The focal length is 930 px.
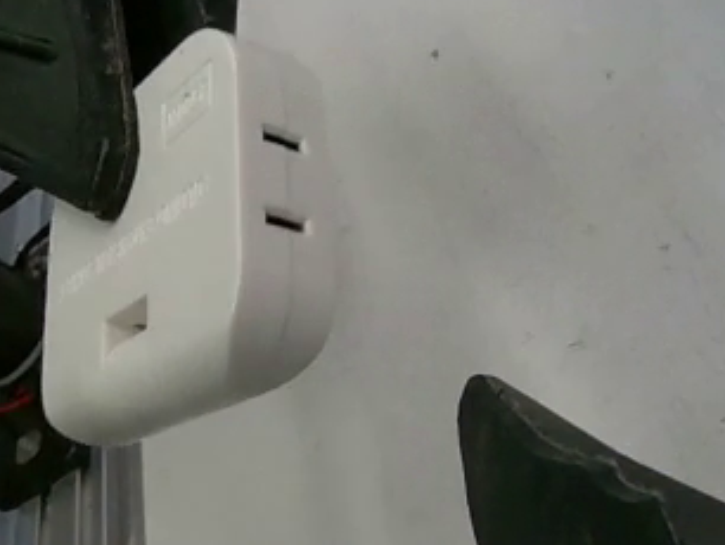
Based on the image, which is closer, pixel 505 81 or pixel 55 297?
pixel 55 297

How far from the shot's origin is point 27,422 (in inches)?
19.63

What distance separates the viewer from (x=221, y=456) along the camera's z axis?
1.327ft

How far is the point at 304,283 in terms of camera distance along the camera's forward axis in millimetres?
126

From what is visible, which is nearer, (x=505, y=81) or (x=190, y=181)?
(x=190, y=181)

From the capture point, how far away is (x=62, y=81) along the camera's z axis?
0.17 meters

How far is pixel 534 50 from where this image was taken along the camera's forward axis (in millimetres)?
434

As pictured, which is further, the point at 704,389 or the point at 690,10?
the point at 690,10

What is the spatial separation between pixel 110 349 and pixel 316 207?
4.2 centimetres

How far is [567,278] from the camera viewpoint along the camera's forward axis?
1.149 feet

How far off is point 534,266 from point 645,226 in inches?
1.68

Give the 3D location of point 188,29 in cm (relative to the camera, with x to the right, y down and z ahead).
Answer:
(-3.4, -4.7, 17.9)

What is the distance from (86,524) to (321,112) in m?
0.35

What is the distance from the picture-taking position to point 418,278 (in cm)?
39.5

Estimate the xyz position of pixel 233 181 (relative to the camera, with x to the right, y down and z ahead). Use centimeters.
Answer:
(-1.8, -1.2, 12.5)

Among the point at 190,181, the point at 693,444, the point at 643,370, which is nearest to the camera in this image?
the point at 190,181

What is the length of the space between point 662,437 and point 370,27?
312mm

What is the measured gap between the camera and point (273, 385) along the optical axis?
12.8 centimetres

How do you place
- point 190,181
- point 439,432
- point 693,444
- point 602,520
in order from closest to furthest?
point 602,520 < point 190,181 < point 693,444 < point 439,432

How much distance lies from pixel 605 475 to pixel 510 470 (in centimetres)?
2.4

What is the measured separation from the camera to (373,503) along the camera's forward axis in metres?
0.34

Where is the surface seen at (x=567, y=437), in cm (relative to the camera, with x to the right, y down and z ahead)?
(2.5, 2.0, 11.6)

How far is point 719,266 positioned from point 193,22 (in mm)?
208
